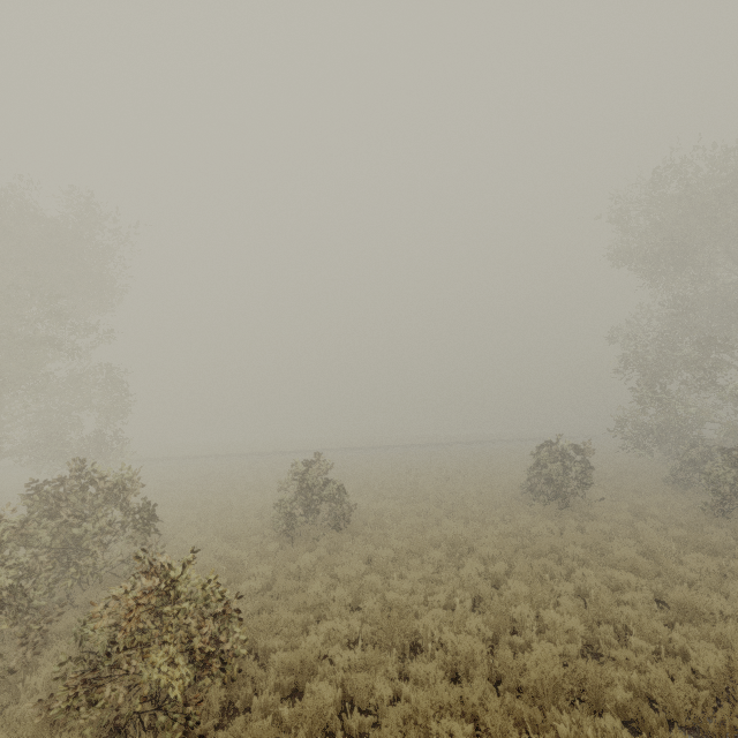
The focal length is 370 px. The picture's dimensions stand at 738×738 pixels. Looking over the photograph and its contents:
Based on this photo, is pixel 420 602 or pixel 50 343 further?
pixel 50 343

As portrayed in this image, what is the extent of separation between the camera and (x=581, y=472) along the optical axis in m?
16.6

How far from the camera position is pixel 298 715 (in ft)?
18.6

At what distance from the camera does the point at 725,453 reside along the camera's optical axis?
1459cm

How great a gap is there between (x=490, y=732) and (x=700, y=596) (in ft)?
20.7

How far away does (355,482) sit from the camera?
23281 millimetres

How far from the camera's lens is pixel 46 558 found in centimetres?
843

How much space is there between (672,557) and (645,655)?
5.82 metres

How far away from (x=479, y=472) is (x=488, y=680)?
800 inches

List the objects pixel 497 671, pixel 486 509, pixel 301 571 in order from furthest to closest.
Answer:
pixel 486 509, pixel 301 571, pixel 497 671

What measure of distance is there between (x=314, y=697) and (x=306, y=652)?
0.72 m

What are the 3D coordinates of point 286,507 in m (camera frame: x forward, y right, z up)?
(13.59, -3.04, -5.12)

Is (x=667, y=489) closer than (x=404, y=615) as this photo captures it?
No

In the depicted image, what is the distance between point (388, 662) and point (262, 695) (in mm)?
2119

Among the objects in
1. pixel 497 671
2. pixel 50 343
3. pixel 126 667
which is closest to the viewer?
pixel 126 667

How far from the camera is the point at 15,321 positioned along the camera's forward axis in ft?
59.9

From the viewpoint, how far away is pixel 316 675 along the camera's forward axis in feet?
21.5

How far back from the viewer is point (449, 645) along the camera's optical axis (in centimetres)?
675

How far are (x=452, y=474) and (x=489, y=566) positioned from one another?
14472mm

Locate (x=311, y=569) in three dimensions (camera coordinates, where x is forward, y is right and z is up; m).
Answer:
(10.71, -1.66, -5.81)

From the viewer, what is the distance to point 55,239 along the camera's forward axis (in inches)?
811

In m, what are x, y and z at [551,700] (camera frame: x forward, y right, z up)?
(5.83, 2.89, -5.24)

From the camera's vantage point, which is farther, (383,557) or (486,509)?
(486,509)
